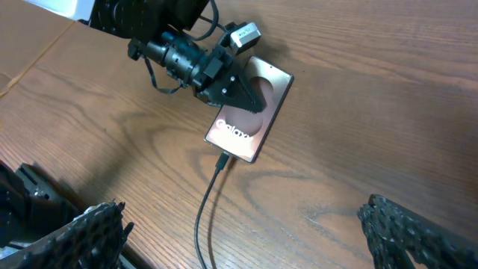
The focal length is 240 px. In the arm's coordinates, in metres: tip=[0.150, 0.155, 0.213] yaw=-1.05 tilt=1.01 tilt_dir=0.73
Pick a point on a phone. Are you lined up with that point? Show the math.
Phone: pixel (237, 131)
Spot straight below the gripper: (298, 260)
Gap right in the image ≈ -0.065 m
Gap up in the image ≈ 0.169 m
Image right, in the arm's axes = (cos(yaw), sin(yaw)) = (cos(-1.05), sin(-1.05)) = (0.498, -0.867)
Image up, in the arm's axes = (-sin(yaw), cos(yaw)) = (0.867, 0.498)
Move = gap right × image right + gap up × image up = -0.065 × (0.498, -0.867) + 0.169 × (0.867, 0.498) = (0.114, 0.141) m
Goal = tip + move = (0.150, 0.155) + (0.114, 0.141) = (0.264, 0.296) m
Length of the move = √(0.114² + 0.141²) = 0.181 m
Lined up (within 0.02 m)? 0.181 ≥ 0.02, so no
